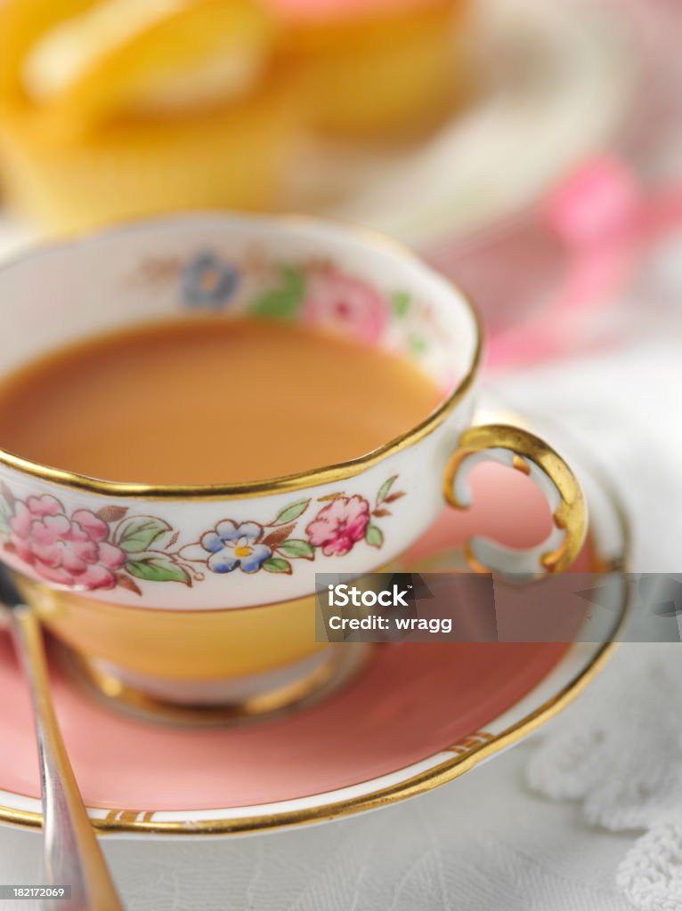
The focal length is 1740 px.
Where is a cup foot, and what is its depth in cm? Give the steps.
Pixel: (216, 691)
Edge pixels: (87, 691), (353, 678)
Size in pixels = sqrt((353 - 87)^2 + (691 - 678)^2) = 266 px
True size ≈ 4.5 cm
Depth = focal length * true size / size in pixels = 1740 * 4.5 / 266 = 29.4 cm
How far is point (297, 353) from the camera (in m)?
0.340
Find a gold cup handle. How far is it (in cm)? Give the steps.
Pixel: (543, 477)
Edge pixels: (476, 427), (562, 571)
Size in pixels = sqrt((562 - 476)^2 + (571 - 427)^2) = 168 px
True size ≈ 2.7 cm
Depth = focal length * true size / size in pixels = 1740 * 2.7 / 168 = 28.0 cm
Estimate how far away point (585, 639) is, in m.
0.289
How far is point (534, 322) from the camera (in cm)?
44.3
